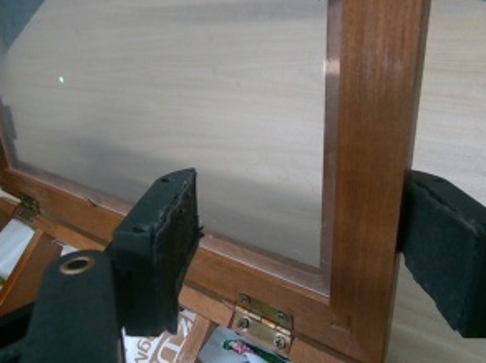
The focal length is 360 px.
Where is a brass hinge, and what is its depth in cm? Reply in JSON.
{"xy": [261, 322], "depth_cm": 13.2}
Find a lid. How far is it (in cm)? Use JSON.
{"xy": [150, 73], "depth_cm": 31.9}
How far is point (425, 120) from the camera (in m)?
0.196
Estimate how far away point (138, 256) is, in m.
0.069
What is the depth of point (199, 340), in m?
0.137
